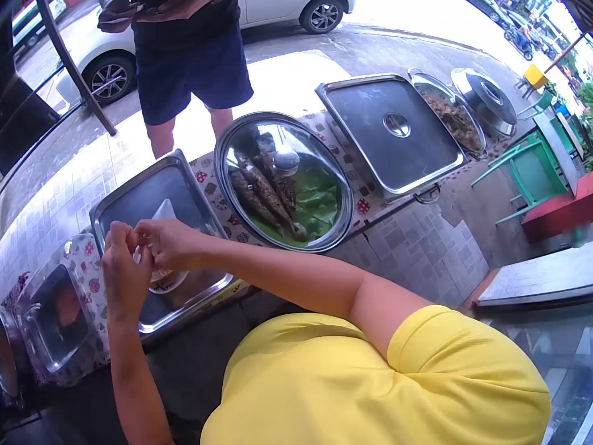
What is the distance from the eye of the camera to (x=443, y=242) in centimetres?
153.8

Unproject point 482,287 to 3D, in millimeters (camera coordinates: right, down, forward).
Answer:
(1369, 461, 1403)

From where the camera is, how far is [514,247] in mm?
1774

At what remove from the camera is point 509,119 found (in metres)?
0.672

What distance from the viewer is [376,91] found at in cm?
58.9

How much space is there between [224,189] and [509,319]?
5.603ft

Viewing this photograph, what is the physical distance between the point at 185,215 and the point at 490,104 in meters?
1.083

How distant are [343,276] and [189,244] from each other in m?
0.192

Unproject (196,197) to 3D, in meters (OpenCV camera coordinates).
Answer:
(-0.196, -0.050, 0.459)

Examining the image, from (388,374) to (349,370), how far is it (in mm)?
33

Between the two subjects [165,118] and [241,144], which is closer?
[241,144]

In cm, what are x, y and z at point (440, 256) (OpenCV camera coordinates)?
(99.8, 22.7, 149.7)

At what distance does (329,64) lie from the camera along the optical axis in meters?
1.867

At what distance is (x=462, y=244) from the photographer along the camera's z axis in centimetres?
155.7

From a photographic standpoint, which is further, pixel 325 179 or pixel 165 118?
pixel 165 118

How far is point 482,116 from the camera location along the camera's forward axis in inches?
27.47

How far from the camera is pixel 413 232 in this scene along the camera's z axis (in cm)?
152.1

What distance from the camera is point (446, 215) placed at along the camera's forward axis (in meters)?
1.615

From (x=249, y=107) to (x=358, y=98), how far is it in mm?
1368

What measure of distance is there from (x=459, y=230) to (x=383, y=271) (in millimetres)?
779
